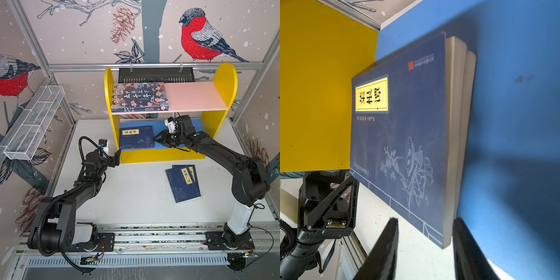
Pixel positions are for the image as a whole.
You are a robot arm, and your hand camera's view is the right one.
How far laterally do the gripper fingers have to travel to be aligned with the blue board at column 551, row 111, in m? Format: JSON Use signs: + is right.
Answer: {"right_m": 0.068}
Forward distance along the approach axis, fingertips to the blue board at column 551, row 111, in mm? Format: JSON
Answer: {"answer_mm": 22}
